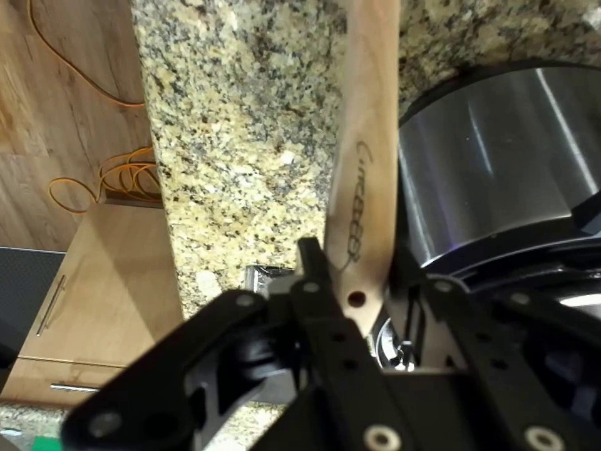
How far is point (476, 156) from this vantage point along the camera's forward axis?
0.975 ft

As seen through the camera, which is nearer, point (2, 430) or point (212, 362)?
point (212, 362)

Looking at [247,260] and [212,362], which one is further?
[247,260]

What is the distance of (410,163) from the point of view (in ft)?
1.105

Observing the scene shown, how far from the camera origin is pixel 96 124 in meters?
1.505

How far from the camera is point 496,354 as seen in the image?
0.311ft

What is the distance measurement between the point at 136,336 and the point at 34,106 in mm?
832

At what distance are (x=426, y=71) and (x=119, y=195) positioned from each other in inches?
62.69

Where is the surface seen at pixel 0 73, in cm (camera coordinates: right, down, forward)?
(-93.4, -47.3, 137.3)

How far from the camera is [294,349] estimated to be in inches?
4.84

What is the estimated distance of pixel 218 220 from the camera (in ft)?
1.734

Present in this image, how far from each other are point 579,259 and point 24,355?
4.592 ft

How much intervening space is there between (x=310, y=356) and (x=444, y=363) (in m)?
0.033

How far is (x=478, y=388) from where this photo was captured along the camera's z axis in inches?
3.37

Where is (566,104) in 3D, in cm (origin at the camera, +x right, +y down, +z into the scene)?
(16.9, -7.7, 30.4)

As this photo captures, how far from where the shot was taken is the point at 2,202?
181.7cm

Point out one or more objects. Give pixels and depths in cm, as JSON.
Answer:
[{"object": "cooking stick", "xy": [368, 156], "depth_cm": 14.9}, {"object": "steel cooker", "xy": [501, 156], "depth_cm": 28.8}]

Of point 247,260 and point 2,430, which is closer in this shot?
point 247,260
